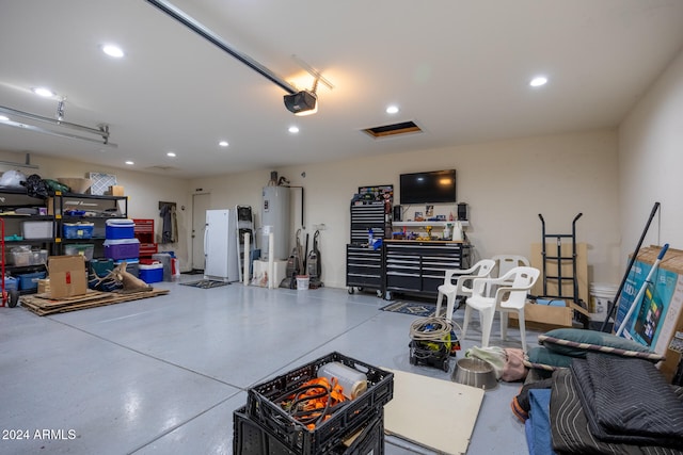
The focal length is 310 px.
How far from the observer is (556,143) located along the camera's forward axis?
4.39 metres

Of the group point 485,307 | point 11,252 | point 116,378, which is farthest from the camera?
point 11,252

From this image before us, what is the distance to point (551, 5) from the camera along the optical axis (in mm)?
1894

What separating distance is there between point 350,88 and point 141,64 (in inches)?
70.8

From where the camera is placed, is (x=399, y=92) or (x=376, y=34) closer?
(x=376, y=34)

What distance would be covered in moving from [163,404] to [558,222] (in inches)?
195

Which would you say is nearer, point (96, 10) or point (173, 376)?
point (96, 10)

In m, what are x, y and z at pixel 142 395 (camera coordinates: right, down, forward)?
(-1.34, 1.14, 2.12)

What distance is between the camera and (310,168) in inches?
256

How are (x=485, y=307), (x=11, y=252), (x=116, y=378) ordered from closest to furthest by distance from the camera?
(x=116, y=378), (x=485, y=307), (x=11, y=252)

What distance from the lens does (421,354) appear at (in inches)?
102

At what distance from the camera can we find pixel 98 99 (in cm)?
331

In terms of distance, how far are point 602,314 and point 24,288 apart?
846cm

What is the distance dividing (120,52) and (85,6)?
52 centimetres

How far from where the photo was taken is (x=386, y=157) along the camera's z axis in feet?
18.6

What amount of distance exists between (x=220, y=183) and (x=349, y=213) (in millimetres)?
3792

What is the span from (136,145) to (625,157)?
6.90 meters

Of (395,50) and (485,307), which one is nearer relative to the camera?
(395,50)

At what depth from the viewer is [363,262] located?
5.38m

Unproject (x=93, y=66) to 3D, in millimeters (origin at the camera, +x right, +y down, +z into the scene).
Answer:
(-2083, -1353, 2637)

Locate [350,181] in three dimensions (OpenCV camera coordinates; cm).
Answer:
(17, -88, 604)

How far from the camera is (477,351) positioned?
2533mm

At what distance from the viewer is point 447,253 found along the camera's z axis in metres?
4.57
